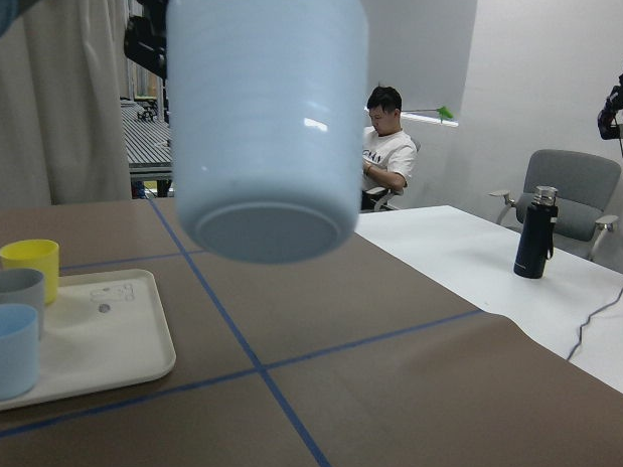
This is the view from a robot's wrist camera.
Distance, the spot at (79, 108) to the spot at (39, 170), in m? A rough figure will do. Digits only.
0.25
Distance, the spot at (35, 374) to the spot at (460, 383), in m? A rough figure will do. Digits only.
0.51
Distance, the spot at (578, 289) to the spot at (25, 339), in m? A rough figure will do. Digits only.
1.15
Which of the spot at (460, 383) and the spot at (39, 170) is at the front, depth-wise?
spot at (460, 383)
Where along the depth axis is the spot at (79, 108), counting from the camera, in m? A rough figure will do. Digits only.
1.61
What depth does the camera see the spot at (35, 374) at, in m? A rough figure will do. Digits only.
0.53
